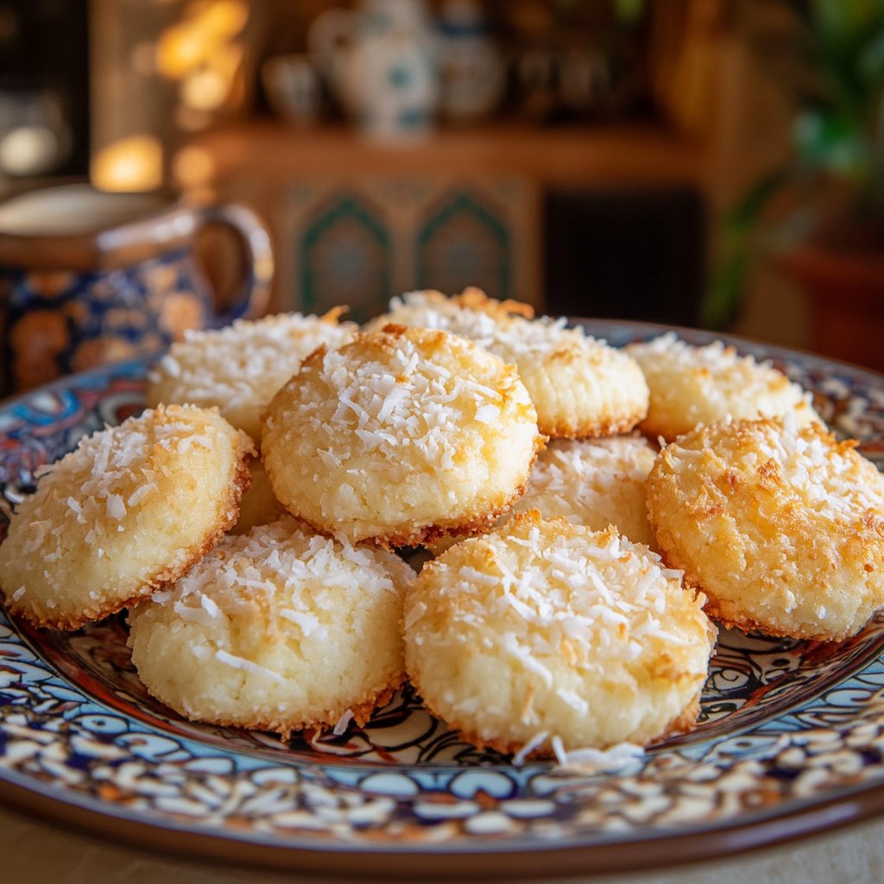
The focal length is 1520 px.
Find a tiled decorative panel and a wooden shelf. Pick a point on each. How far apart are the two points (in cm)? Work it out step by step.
Tiled decorative panel: at (403, 240), depth ≈ 149.4 cm
Wooden shelf: at (467, 153), depth ≈ 146.2 cm
Gap in the image plane ≈ 10.0 cm
Depth gap = 149.4 − 146.2 = 3.2 cm
Straight-line distance = √(gap in the image plane² + depth gap²) = √(10.0² + 3.2²) = 10.5 cm
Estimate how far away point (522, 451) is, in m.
0.794
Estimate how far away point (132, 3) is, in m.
1.415
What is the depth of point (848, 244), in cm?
122.0
